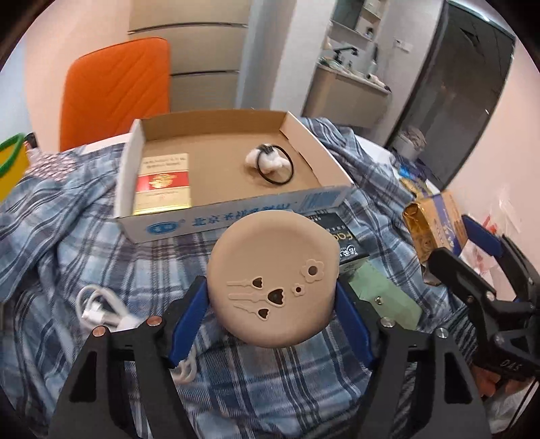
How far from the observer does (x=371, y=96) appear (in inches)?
48.75

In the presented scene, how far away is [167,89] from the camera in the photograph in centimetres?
36.7

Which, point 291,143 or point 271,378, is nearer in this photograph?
point 271,378

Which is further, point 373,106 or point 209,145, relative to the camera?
point 373,106

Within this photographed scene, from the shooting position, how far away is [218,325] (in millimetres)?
131

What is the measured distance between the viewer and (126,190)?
15.8cm

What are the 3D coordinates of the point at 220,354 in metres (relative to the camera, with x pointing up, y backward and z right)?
(-0.092, -0.126, -0.035)

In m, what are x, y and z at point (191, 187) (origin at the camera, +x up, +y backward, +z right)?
(0.041, -0.216, -0.086)

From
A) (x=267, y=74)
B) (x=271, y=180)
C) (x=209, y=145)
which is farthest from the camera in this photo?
(x=267, y=74)

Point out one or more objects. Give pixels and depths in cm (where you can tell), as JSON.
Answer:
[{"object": "white cable", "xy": [101, 307]}, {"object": "black packet", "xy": [344, 241], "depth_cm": 17.9}, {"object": "plaid cloth", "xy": [68, 236]}]

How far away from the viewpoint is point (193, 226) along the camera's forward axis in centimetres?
17.3

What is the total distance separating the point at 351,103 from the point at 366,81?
8.74 inches

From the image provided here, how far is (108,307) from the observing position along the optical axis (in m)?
0.12

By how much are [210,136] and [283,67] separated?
0.96 meters

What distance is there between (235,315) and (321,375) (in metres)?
0.09

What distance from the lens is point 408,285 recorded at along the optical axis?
194 millimetres

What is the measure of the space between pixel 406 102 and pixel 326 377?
2022mm

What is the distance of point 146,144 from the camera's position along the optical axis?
245 millimetres
